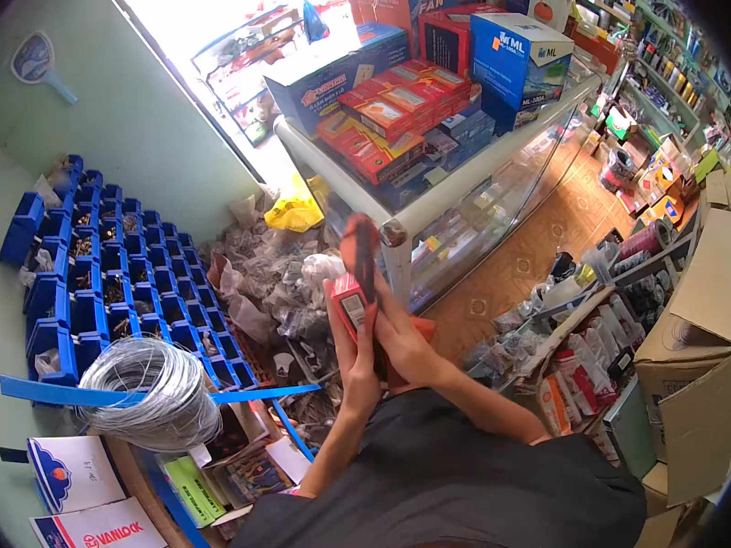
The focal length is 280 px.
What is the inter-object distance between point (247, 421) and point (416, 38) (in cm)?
96.7

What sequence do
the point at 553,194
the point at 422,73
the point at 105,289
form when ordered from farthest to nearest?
the point at 553,194
the point at 105,289
the point at 422,73

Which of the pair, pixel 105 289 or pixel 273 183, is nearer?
pixel 105 289

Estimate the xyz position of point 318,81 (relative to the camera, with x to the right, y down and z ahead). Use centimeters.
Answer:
(-6.9, -30.7, 36.4)

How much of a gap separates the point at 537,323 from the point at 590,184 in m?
1.202

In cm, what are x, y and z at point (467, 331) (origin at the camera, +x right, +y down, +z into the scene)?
(55.7, 30.7, 142.7)

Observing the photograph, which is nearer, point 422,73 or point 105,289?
point 422,73

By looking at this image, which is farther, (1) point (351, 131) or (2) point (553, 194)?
(2) point (553, 194)

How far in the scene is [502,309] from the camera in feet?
4.576

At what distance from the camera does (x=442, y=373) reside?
0.310 m

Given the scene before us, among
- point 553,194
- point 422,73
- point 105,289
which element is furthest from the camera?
point 553,194

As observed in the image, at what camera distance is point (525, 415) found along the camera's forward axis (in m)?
0.322

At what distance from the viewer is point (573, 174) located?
1.535 metres

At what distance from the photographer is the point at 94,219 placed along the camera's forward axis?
0.655 meters

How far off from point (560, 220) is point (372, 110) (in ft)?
5.400

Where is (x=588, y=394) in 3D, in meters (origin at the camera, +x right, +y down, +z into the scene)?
(0.585, 0.305, 0.505)

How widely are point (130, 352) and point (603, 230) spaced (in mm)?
2239

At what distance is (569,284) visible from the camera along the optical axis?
107.9 centimetres

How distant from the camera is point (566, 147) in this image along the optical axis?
152.3 cm

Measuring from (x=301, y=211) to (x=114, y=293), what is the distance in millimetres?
1025

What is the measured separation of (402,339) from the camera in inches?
11.66

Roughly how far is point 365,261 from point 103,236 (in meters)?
1.169

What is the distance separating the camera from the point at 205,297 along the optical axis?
1242 mm
